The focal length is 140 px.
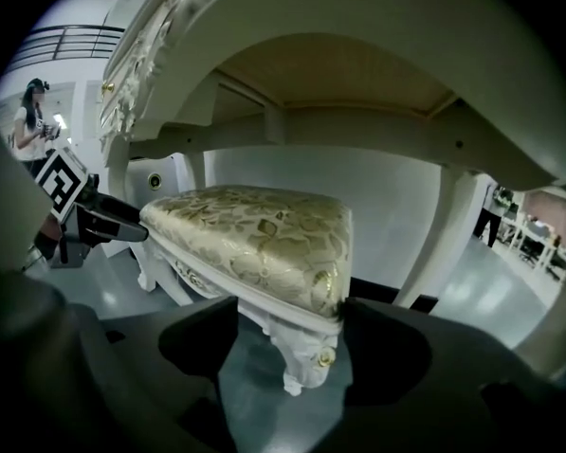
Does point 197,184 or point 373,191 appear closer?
point 373,191

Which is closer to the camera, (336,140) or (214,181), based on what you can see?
(336,140)

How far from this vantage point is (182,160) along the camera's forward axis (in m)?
0.606

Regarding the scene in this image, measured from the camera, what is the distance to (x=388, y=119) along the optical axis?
23.0cm

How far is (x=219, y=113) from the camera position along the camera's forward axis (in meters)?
0.325

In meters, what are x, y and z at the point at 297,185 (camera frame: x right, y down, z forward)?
(0.047, -0.139, 0.469)

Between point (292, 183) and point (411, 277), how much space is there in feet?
1.574

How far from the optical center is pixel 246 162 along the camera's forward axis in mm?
528

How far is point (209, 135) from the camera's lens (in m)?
0.480

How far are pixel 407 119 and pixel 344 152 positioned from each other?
18.4 centimetres

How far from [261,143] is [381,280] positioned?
63.1cm

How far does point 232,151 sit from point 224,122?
0.404 feet

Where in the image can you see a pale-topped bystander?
[28,115]

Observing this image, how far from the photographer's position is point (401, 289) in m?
0.353

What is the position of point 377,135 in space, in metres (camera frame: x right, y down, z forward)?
(0.216, -0.210, 0.258)

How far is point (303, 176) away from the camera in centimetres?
44.7

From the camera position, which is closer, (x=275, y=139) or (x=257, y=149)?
(x=275, y=139)

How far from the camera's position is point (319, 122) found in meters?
0.307
